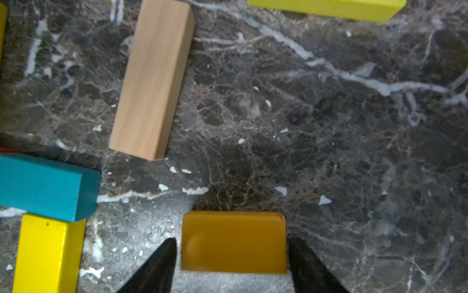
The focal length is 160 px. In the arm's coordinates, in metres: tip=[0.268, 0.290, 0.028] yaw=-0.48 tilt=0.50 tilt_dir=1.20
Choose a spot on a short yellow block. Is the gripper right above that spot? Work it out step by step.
Short yellow block: at (371, 10)
Spot straight below the gripper: (232, 244)
Error right in the picture ≈ 0.082 m
Error up in the picture ≈ 0.128 m
Picture right, in the arm's axes = (cos(yaw), sin(yaw)) = (cos(-0.48), sin(-0.48)) = (0.887, -0.462)
Picture up, in the arm's axes = (-sin(yaw), cos(yaw)) = (0.462, 0.887)
Move = error right × picture right + error up × picture up = 0.082 × (0.887, -0.462) + 0.128 × (0.462, 0.887) = (0.132, 0.076) m
Target = tip + move = (0.268, 0.290) + (0.132, 0.076) = (0.400, 0.366) m
Distance to move = √(0.132² + 0.076²) = 0.152 m
Lined up (within 0.02 m)? 0.152 ≥ 0.02, so no
